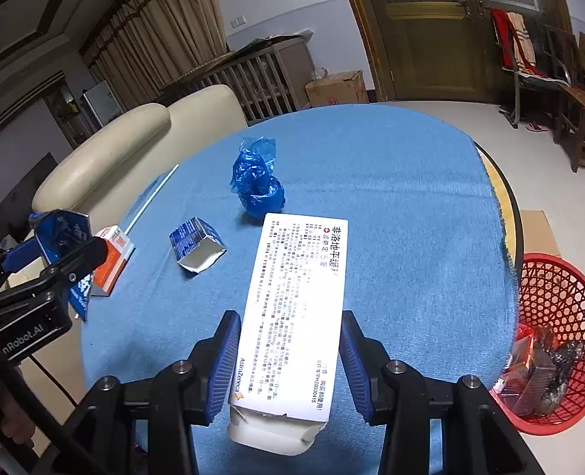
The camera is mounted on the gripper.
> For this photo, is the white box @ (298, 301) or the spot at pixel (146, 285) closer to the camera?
white box @ (298, 301)
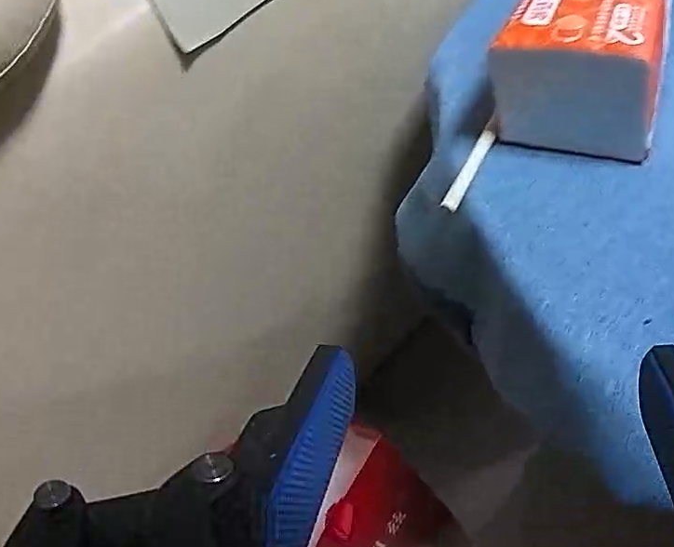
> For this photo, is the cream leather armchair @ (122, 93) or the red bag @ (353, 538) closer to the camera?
cream leather armchair
